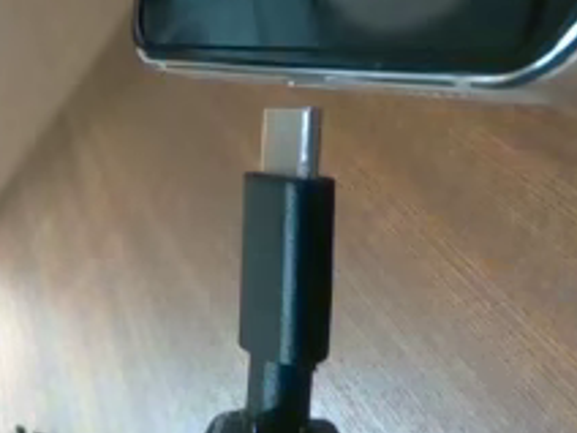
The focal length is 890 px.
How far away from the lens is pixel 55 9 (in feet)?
2.603

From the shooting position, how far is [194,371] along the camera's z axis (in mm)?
483

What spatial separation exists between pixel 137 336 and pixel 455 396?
0.820 feet

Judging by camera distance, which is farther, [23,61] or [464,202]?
[23,61]

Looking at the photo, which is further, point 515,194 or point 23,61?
point 23,61

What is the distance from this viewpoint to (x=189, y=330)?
505 millimetres

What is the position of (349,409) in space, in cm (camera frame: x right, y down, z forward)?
(2.6, 8.2, 38.6)

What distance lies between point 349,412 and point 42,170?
1.641 feet

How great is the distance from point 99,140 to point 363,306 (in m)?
0.389

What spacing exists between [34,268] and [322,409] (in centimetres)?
38.4

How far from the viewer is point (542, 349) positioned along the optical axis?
32.7 cm

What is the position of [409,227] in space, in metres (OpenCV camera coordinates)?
(0.056, 0.004, 0.408)

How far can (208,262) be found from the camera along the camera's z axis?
0.523 metres

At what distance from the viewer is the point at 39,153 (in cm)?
82.6

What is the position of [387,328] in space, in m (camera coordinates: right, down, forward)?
(0.043, 0.048, 0.390)

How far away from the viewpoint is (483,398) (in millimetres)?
337

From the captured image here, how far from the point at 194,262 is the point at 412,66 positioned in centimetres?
46.7

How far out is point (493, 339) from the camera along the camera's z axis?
346mm

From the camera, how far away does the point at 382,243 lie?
16.45 inches

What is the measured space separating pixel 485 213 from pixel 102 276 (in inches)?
12.74
